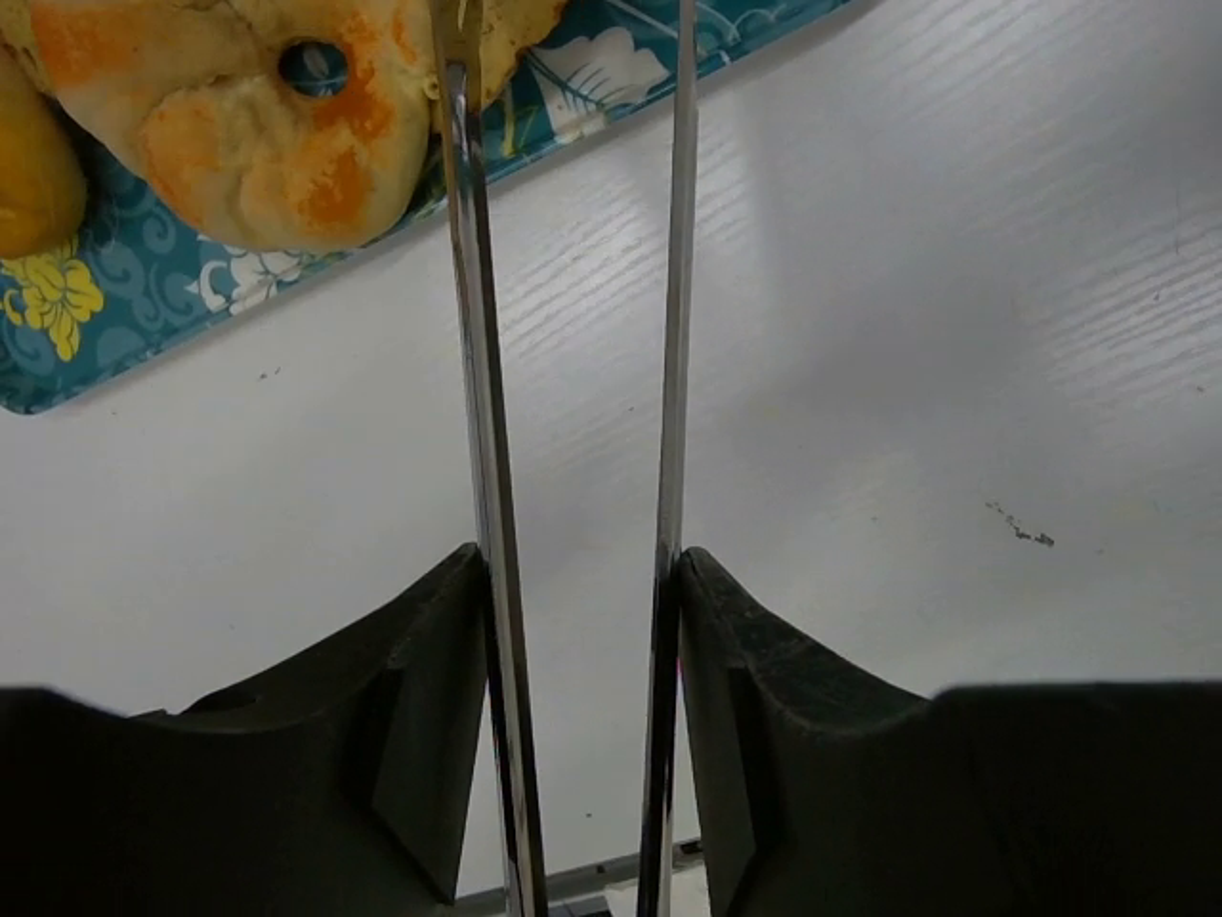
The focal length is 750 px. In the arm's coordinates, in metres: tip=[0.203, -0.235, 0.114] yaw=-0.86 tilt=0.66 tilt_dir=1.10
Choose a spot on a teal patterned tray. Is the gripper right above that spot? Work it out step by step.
Teal patterned tray: at (138, 285)
Going straight down, the gripper lands at: (686, 434)
Offset right in the picture ≈ -0.210 m
Offset up in the picture ≈ 0.046 m
Picture right, in the arm's axes = (cos(yaw), sin(yaw)) = (cos(-0.86), sin(-0.86)) = (0.652, -0.758)
Picture up, in the arm's axes = (-sin(yaw), cos(yaw)) = (0.758, 0.652)
Move = offset right × picture right + offset up × picture up = -0.210 × (0.652, -0.758) + 0.046 × (0.758, 0.652) = (-0.102, 0.189) m
Target = tip + move = (0.203, -0.235) + (-0.102, 0.189) = (0.101, -0.046) m
Length of the move = √((-0.102)² + 0.189²) = 0.215 m
Lined up (within 0.02 m)? 0.215 ≥ 0.02, so no
